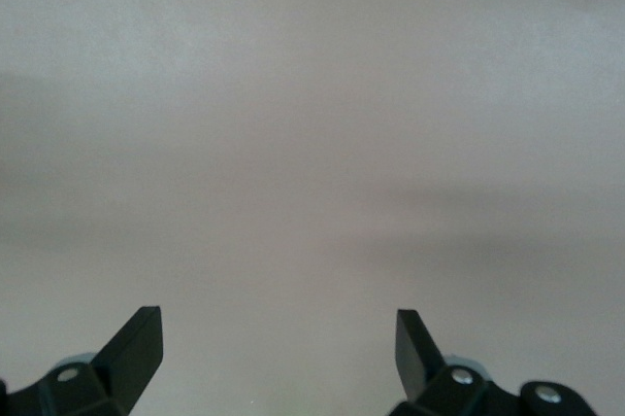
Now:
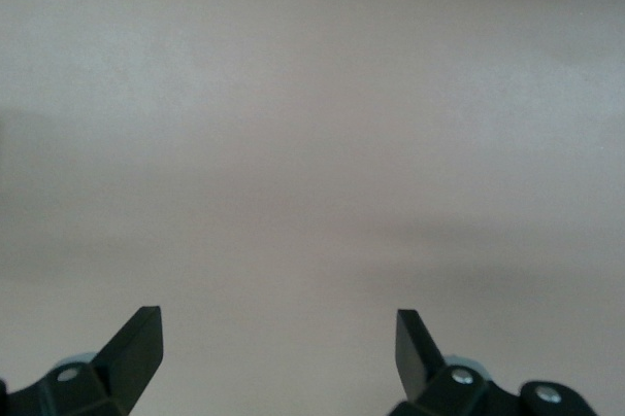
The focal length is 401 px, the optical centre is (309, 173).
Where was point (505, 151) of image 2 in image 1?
[514, 106]
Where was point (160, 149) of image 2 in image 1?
[155, 111]
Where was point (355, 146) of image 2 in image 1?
[356, 104]
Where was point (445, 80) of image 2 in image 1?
[451, 31]
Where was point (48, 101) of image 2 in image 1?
[39, 63]
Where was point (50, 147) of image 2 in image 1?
[44, 112]
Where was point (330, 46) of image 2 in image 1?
out of view
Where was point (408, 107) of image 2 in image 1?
[412, 61]
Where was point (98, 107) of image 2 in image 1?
[90, 69]
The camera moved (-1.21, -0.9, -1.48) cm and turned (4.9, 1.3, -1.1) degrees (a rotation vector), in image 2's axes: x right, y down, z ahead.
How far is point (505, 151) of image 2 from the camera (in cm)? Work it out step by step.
Match in image 1: (514, 106)
Lens distortion: small
Without the rotation = (514, 106) rotated by (-4.9, -1.3, 1.1) degrees = (502, 145)
Shift in y = 145 − 151 = -6 px, too small to triangulate
Depth by eye ≈ 57.4 cm
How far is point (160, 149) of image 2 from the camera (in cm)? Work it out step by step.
Match in image 1: (155, 111)
Lens distortion: small
Without the rotation = (155, 111) rotated by (-4.9, -1.3, 1.1) degrees = (147, 142)
Shift in x = 147 − 160 = -13 px
Pixels from centre = 147 − 309 = -162 px
Depth = (focal length × move right − pixels from centre × move ahead) ÷ shift = (401 × (-1.21) − (-162) × (-1.48)) ÷ (-13) = (-485.21 − 239.76) ÷ (-13) = -724.97 ÷ (-13) = 55.8 cm
